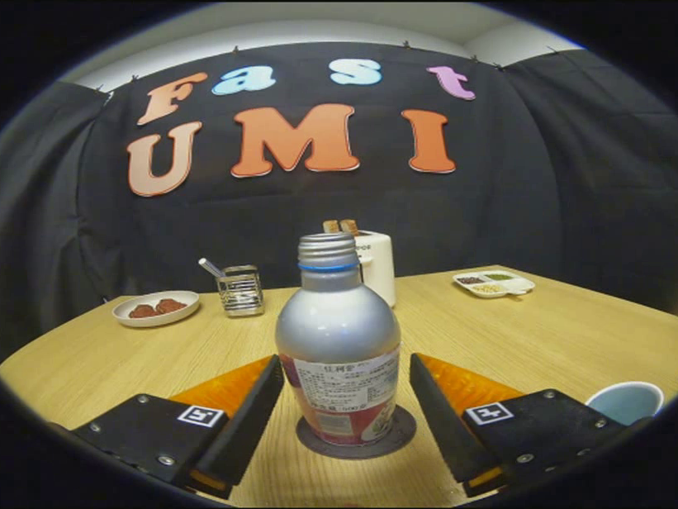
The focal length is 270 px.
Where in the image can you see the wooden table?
[538,334]

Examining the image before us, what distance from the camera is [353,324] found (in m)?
0.11

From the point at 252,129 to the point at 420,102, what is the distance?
0.45 m

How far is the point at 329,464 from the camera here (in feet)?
0.38

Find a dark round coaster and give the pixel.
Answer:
[401, 435]

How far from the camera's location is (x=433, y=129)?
2.033 feet

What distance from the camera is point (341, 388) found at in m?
0.11

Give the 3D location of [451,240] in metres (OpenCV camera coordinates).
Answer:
(0.295, -0.046, 0.668)

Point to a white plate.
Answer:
(156, 307)

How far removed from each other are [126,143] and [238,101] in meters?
0.39

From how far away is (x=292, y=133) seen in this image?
59.9 centimetres

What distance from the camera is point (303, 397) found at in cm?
11.7

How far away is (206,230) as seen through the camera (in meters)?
0.63

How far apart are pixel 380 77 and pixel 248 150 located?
434mm

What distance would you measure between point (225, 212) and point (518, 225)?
2.626ft

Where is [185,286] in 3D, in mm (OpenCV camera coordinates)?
(-418, 95, 649)

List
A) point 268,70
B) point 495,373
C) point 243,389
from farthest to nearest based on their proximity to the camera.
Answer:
point 268,70, point 495,373, point 243,389

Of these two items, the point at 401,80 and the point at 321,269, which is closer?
the point at 321,269

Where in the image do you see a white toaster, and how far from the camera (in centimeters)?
(378,265), 39.1 centimeters

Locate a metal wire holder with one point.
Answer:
[239, 290]

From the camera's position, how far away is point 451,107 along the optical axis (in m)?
0.61

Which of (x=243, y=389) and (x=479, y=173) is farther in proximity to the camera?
(x=479, y=173)

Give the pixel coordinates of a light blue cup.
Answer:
(626, 401)
